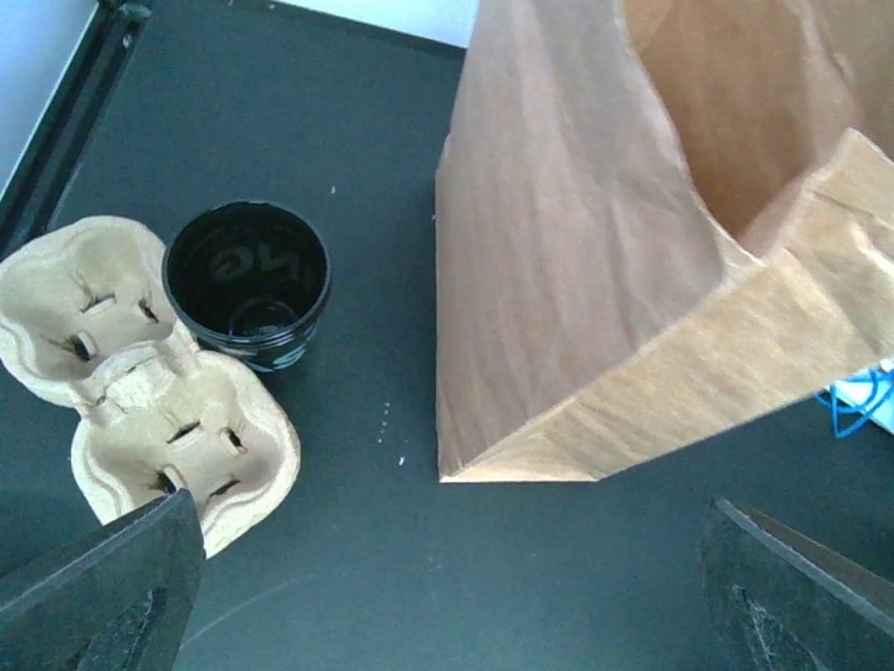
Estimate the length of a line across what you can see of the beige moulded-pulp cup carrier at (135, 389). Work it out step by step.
Actual size ≈ 21.5 cm
Edge pixels: (30, 242), (241, 536)
Size in pixels = √((241 - 30)² + (536 - 242)²) = 362 px
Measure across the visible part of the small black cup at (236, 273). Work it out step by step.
Actual size ≈ 9.0 cm
Edge pixels: (174, 242), (319, 314)
Size in pixels = √((319 - 174)² + (314 - 242)²) = 162 px
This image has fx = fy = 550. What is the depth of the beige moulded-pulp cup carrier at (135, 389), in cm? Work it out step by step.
Distance from the camera = focal length × actual size / size in pixels = 550 × 21.5 / 362 = 32.7 cm
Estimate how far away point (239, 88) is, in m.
0.47
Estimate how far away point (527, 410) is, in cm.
22.6
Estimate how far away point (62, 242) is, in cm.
32.8
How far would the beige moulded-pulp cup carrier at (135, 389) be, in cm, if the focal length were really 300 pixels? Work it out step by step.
Distance from the camera = focal length × actual size / size in pixels = 300 × 21.5 / 362 = 17.8 cm
